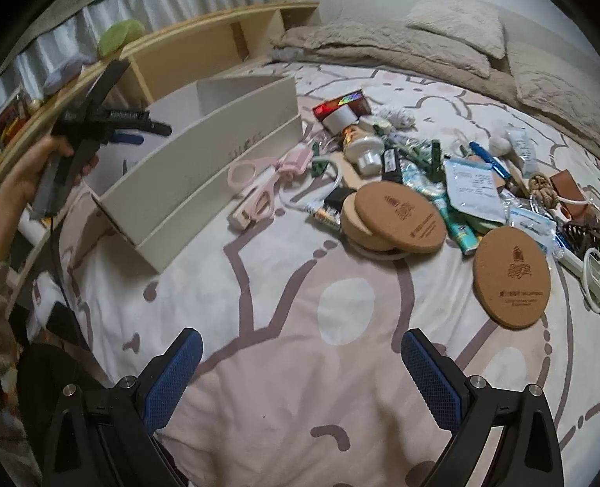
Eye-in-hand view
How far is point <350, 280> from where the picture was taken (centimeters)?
around 20.4 cm
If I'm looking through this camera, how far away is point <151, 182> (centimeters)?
around 20.0 cm
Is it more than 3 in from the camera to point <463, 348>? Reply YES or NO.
YES
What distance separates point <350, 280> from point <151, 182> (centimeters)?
around 21.2 cm
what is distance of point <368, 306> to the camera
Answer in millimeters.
around 184 mm
